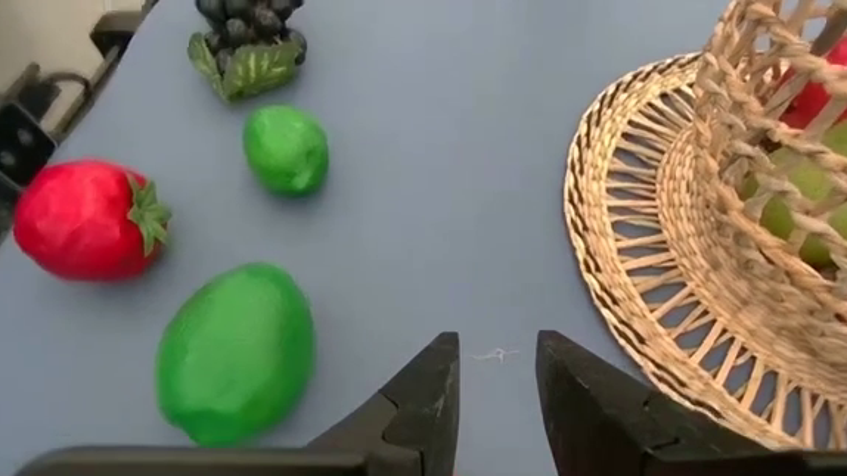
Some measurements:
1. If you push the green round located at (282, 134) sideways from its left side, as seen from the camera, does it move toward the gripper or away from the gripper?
toward the gripper
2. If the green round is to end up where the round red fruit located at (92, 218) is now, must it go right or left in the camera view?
left
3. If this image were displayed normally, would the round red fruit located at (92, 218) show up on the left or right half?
left
